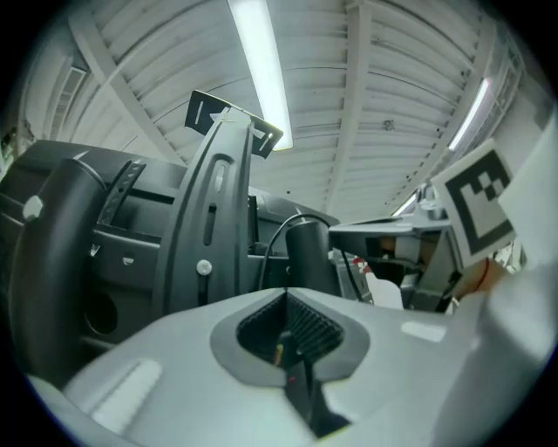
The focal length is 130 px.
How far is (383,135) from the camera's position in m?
1.279

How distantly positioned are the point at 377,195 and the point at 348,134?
1.980m

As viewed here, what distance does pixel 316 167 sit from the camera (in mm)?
1749

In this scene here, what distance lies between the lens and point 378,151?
4.946 ft

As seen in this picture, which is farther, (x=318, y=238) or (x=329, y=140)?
(x=329, y=140)

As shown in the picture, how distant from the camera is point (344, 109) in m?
0.997

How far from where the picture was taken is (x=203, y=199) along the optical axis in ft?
0.388

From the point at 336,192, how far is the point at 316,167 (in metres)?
0.548

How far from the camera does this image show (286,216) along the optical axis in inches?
13.40

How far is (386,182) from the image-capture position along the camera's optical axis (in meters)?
2.136

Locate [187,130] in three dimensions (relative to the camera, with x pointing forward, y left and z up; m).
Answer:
(1.039, 0.990, 0.976)

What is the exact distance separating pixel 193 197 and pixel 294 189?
2.105 metres

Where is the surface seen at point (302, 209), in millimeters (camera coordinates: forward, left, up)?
(432, -66, 47)

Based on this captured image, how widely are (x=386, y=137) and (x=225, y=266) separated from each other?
221.8cm

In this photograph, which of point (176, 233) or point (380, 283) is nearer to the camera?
point (176, 233)

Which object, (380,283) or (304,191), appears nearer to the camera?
(304,191)

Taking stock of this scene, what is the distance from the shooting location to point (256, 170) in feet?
5.563

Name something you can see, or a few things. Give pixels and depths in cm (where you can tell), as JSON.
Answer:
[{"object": "post", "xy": [309, 252], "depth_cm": 12.9}, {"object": "cable", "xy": [273, 239]}]
